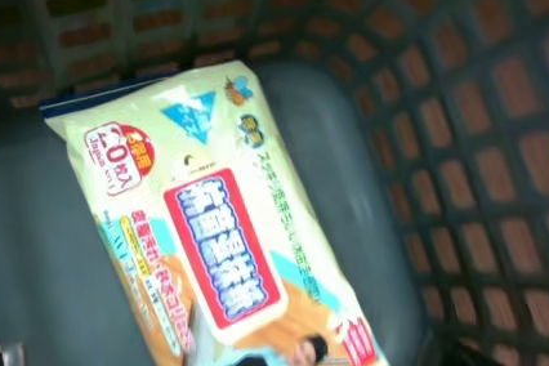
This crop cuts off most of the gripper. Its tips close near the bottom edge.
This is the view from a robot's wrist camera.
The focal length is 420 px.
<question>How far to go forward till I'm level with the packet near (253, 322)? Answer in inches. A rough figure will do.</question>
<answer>4 inches</answer>
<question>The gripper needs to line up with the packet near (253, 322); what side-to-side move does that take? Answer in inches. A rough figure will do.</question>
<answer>right by 1 inch</answer>
